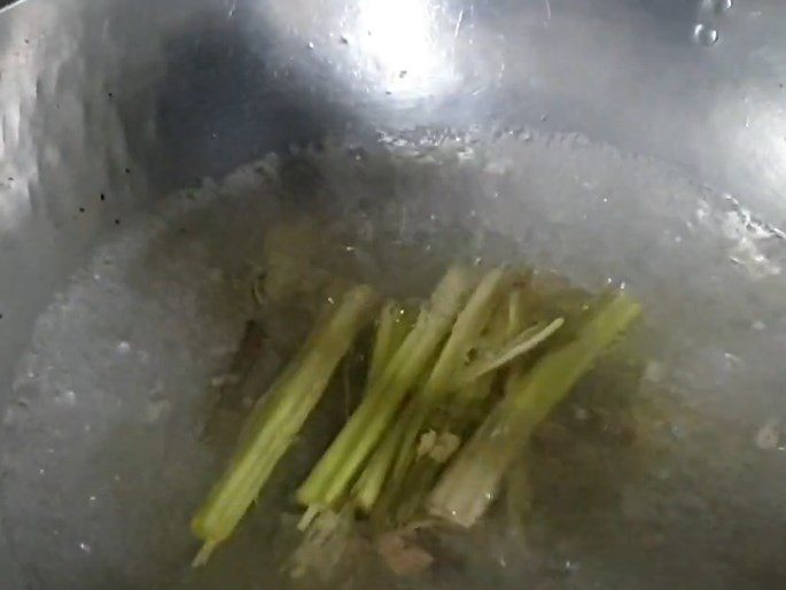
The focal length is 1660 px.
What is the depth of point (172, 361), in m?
0.597
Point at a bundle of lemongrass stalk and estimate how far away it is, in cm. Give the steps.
Location: (419, 405)
Edges: (195, 533), (622, 292)
Size in pixels = sqrt((622 - 195)^2 + (533 - 292)^2) = 490 px
Actual size ≈ 17.4 cm
Distance from the camera = focal length * actual size / size in pixels = 1660 * 17.4 / 490 = 58.9 cm
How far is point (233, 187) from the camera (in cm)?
67.2
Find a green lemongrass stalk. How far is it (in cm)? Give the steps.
Location: (279, 419)
Edges: (196, 564), (366, 286)
Size in pixels = sqrt((366 - 196)^2 + (564 - 286)^2) = 326 px
Actual size ≈ 11.2 cm
Distance from the camera = focal length * actual size / size in pixels = 1660 * 11.2 / 326 = 57.0 cm
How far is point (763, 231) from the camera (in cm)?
66.4
